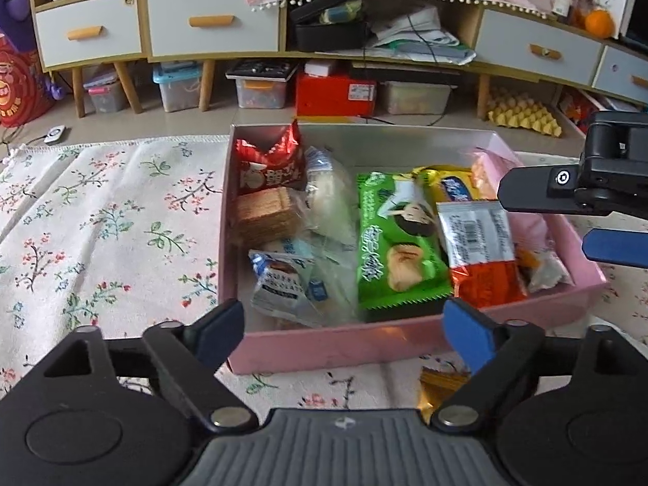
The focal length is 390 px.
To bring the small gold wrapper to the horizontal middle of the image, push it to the left.
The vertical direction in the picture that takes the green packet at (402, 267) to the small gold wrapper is down.
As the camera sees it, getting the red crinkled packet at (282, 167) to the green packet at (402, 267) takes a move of 0.081 meters right, 0.067 meters down and 0.064 meters back.
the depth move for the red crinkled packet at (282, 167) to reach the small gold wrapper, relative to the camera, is closer
